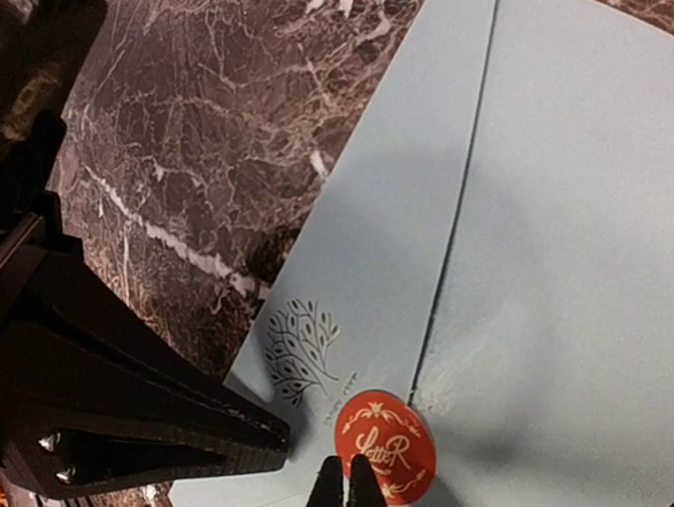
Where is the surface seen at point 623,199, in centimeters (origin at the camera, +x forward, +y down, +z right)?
(7.4, -1.0, 5.3)

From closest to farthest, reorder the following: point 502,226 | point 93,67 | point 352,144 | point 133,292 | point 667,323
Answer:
point 667,323 < point 502,226 < point 352,144 < point 133,292 < point 93,67

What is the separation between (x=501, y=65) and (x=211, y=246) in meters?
0.110

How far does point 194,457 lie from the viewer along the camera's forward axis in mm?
116

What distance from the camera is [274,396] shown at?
12.9cm

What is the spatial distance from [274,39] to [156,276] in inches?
4.16

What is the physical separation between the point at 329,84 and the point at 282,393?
89 mm

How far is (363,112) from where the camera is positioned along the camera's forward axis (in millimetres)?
115

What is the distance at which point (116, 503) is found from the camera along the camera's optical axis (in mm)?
217

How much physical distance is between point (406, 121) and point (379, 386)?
63 millimetres

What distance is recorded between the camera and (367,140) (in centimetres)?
11.3

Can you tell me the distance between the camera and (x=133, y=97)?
0.701 feet

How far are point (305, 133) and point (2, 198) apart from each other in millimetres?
84

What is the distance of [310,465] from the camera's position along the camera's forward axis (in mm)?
119

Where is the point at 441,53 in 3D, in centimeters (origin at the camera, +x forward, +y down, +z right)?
(10.0, -4.7, 2.5)

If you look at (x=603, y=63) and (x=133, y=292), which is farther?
(x=133, y=292)

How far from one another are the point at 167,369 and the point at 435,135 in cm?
8.5

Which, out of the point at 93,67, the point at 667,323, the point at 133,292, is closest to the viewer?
the point at 667,323

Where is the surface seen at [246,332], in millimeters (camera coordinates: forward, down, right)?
(142, 25, -28)

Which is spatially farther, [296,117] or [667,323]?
[296,117]

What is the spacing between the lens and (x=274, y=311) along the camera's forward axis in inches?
5.09

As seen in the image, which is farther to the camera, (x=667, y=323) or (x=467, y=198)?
(x=467, y=198)

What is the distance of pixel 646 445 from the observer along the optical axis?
67 mm
